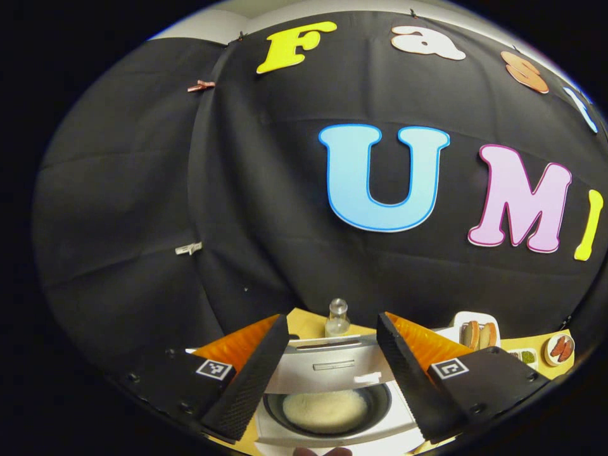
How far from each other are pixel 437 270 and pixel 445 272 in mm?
27

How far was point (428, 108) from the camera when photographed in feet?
1.115

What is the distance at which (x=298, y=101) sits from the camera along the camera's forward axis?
47.3 centimetres

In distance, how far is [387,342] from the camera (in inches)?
4.22

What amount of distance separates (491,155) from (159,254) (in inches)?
41.64

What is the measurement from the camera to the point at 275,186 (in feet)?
1.877

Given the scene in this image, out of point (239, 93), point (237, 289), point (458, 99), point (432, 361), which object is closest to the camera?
point (432, 361)

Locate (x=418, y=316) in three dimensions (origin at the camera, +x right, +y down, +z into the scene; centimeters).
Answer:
(33.7, 30.5, 48.5)

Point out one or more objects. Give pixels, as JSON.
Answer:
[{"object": "half-lowered rice cooker lid", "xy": [327, 365]}]

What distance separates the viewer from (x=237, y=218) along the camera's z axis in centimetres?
66.9

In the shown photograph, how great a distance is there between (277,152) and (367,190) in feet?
0.934

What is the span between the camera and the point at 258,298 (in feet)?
2.474

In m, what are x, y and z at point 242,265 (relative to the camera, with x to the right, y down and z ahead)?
(-0.231, 0.157, 0.722)

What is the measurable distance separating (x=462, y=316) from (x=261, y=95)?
0.893m

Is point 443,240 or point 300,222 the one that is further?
point 300,222

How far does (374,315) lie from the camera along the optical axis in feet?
1.803

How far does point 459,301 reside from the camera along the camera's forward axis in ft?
1.345

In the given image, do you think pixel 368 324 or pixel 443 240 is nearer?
pixel 443 240
